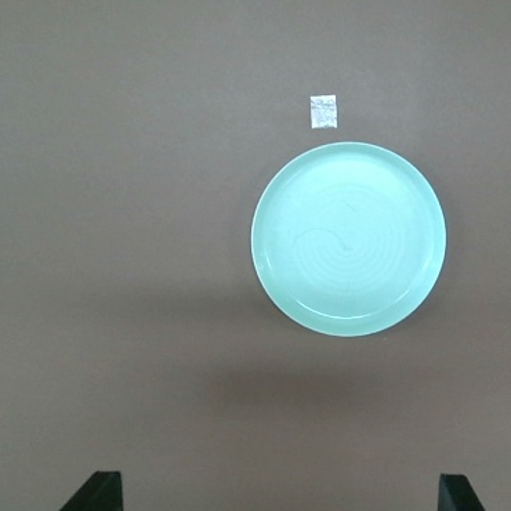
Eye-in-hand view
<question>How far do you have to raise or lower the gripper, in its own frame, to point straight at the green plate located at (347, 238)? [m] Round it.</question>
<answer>Move the gripper 0.07m up.</answer>
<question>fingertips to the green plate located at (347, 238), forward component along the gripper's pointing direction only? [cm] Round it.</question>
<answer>Something like 36cm.</answer>
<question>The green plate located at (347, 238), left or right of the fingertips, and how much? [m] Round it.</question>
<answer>Something like 0.04m right.</answer>
